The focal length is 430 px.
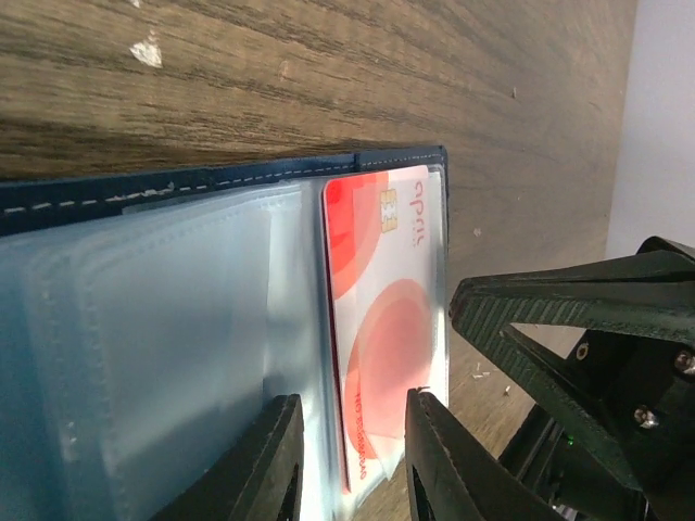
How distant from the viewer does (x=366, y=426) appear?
0.387ft

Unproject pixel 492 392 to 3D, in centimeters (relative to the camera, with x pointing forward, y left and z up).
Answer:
(25.2, -8.4, -7.6)

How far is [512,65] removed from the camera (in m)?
0.208

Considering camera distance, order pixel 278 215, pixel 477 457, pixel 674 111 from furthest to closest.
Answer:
pixel 674 111
pixel 278 215
pixel 477 457

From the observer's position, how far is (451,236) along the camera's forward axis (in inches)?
6.94

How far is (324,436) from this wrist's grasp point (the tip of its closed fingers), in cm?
1.6

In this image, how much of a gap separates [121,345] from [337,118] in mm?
76

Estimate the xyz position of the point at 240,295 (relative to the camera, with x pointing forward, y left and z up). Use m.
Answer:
(0.080, 0.021, -0.006)

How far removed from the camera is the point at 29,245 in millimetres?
55

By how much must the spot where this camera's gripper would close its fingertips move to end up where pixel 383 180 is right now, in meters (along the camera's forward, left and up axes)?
(0.018, -0.008, 0.057)

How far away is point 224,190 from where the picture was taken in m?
0.084

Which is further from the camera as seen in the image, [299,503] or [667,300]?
[667,300]

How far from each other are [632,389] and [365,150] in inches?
4.39

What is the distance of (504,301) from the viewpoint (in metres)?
0.128

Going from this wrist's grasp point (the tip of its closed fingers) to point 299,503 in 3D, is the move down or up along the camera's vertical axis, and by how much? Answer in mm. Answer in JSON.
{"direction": "down", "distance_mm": 17}

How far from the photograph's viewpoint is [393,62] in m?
0.127

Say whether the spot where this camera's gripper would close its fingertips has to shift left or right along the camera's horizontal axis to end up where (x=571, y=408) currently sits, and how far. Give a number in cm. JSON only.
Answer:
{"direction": "right", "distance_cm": 6.8}

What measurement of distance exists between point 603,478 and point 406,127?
383mm

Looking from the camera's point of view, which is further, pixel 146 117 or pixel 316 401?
pixel 316 401

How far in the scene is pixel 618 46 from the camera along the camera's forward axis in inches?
17.75

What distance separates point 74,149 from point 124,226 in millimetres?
15

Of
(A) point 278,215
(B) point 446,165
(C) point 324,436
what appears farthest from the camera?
(B) point 446,165

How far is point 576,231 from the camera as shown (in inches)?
15.40

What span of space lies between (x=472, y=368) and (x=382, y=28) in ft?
0.540

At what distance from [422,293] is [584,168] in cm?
32.7

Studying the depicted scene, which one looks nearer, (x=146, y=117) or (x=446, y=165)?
(x=146, y=117)

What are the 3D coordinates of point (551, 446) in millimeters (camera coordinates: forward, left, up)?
(376, -178, -163)
